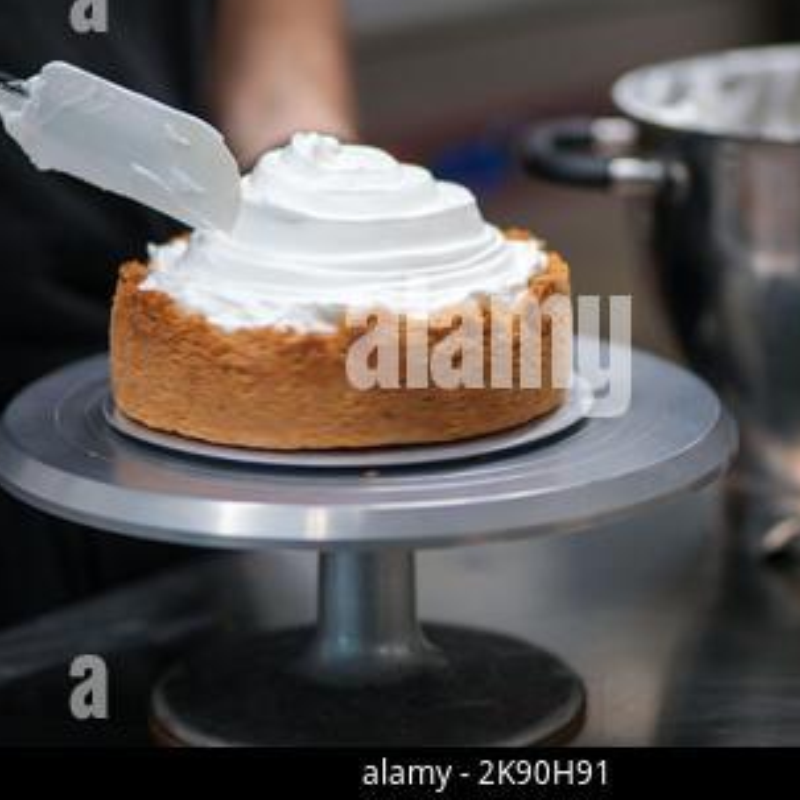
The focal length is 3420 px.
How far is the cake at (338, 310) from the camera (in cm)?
137.6
